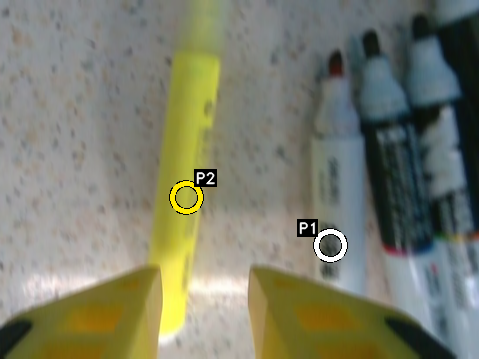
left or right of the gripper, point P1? right
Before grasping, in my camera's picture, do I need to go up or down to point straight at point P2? up
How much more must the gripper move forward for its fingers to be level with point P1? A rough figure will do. 17 mm
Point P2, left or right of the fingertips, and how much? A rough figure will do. 6 mm to the left
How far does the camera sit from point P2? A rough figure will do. 109 mm
